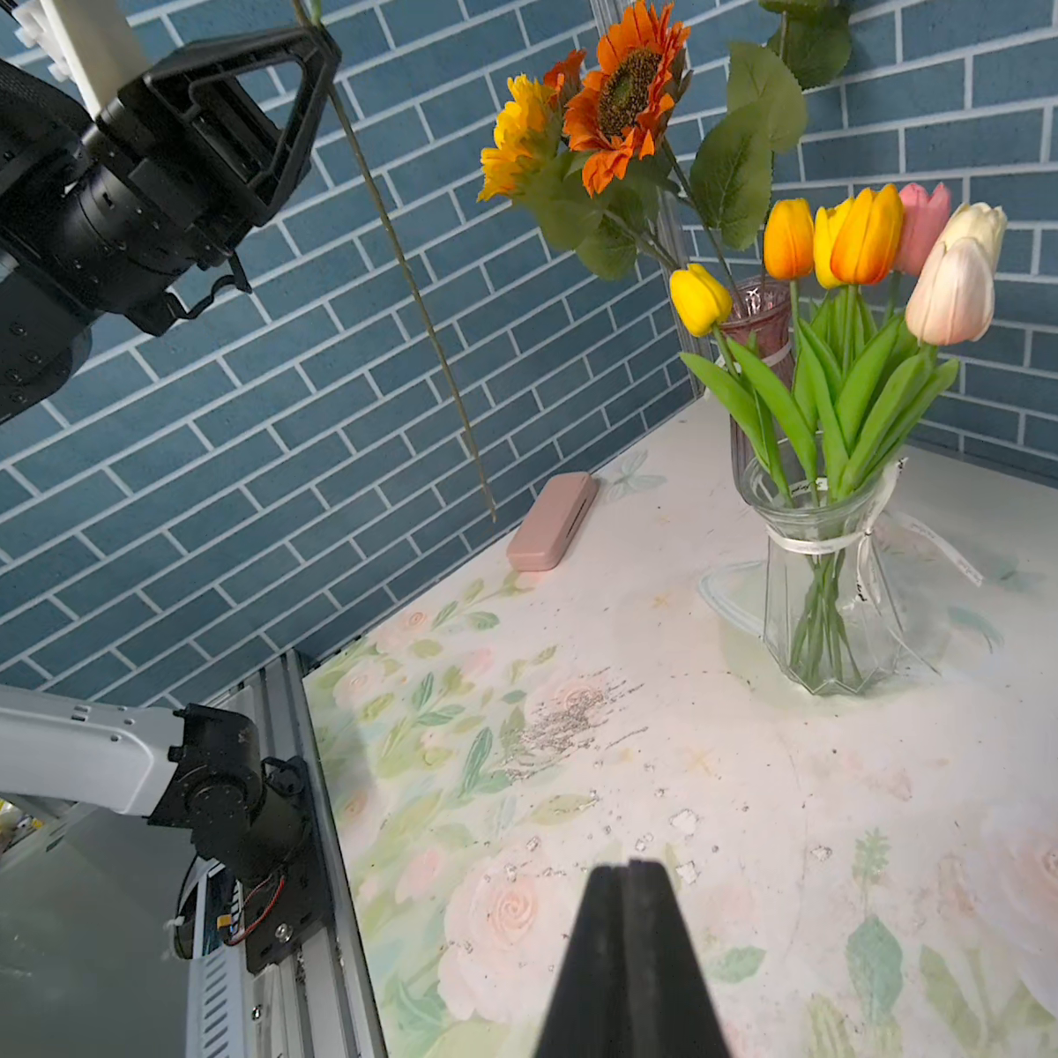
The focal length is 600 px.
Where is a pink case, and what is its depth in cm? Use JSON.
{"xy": [548, 531], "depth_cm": 75.0}
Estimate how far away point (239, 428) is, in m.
0.677
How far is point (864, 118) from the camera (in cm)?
54.7
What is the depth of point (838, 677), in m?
0.469
